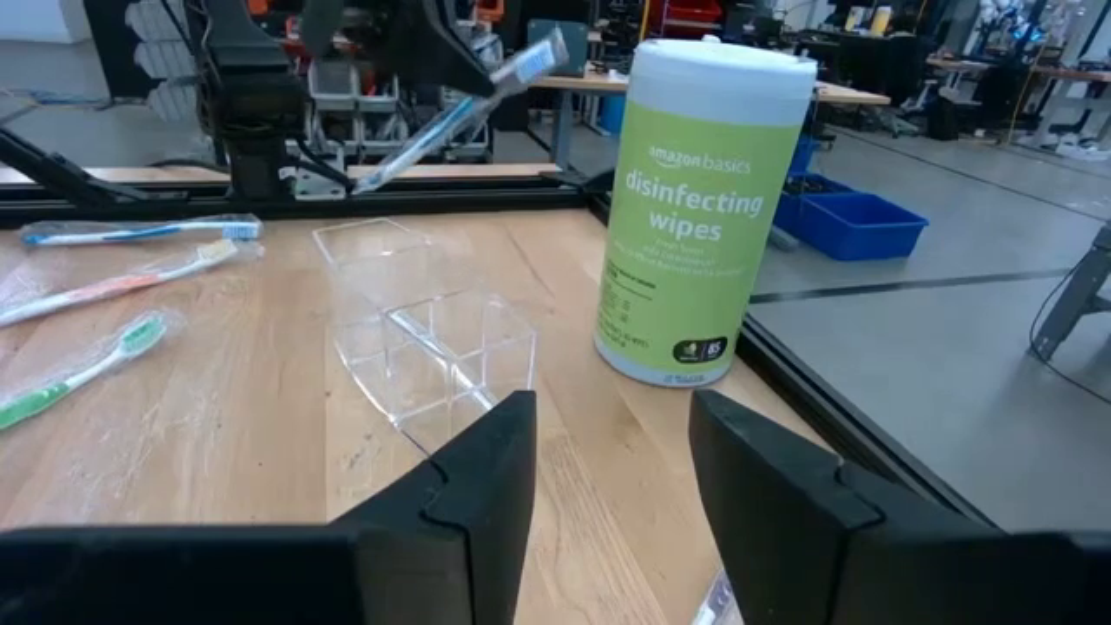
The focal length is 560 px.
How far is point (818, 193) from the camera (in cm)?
293.7
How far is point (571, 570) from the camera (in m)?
0.26
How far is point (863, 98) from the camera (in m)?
2.59
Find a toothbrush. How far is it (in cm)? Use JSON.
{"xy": [144, 330], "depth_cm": 36.8}
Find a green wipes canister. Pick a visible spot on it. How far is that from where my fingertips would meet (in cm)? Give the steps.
Where the fingertips would meet: at (613, 410), depth ≈ 10.9 cm
Green wipes canister: at (719, 94), depth ≈ 29.3 cm
Forward = object depth − fingertip depth = 29.3 − 10.9 = 18.4 cm
Right of the fingertips ≈ 7.4 cm
Down from the fingertips ≈ -13.4 cm
Straight-line distance = √(forward² + right² + down²) = √(18.4² + 7.4² + (-13.4)²) = 23.9 cm
